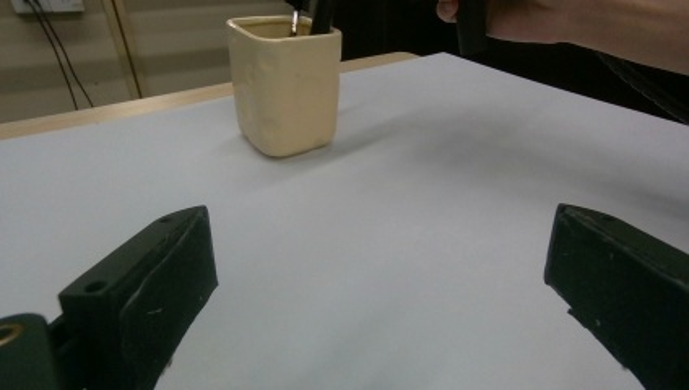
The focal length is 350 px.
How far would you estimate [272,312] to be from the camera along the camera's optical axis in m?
0.202

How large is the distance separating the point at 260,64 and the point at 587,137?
0.393 meters

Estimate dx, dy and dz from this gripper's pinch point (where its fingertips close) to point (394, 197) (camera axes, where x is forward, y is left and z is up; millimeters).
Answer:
(187, -32, 6)

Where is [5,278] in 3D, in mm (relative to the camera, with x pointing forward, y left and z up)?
(208, 201, -50)

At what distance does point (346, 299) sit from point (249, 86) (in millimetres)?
195

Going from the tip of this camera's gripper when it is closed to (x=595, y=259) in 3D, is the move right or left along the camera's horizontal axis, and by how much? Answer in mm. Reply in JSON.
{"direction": "right", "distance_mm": 43}

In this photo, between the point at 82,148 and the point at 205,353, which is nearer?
the point at 205,353

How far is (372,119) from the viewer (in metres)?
0.422

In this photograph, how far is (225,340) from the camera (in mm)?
187

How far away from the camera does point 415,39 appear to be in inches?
55.04

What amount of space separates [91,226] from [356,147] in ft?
0.772

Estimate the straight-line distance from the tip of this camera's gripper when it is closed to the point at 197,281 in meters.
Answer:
0.056

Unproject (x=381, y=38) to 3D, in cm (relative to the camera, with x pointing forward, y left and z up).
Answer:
(153.2, -15.6, 68.5)

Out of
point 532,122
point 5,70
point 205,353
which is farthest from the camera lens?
point 5,70

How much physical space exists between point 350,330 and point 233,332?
6.4cm

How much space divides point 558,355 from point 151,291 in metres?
0.213

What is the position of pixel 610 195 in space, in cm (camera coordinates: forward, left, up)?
(32.6, -24.7, -0.1)

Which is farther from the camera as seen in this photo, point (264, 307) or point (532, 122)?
point (532, 122)

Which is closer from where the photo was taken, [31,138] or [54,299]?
[54,299]

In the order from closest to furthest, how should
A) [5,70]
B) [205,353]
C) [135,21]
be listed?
1. [205,353]
2. [5,70]
3. [135,21]

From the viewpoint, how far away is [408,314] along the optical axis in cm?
20.8

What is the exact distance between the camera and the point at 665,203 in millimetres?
321

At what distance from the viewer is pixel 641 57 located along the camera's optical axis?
261 mm

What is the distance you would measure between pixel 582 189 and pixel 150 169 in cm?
39.6

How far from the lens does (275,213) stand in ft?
0.895

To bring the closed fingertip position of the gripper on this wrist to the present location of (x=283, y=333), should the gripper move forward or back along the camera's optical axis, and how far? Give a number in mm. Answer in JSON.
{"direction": "forward", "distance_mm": 79}

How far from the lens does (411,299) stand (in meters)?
0.217
